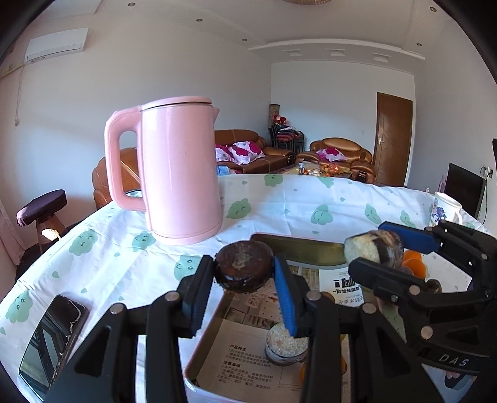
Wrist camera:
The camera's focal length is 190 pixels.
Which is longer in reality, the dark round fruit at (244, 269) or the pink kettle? The pink kettle
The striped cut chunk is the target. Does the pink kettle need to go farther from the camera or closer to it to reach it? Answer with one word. Closer
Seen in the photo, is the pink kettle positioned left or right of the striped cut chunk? Left
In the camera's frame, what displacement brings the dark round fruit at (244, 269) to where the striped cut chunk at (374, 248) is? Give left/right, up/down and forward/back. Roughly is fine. Right 8 cm, up 1 cm and back 1 cm
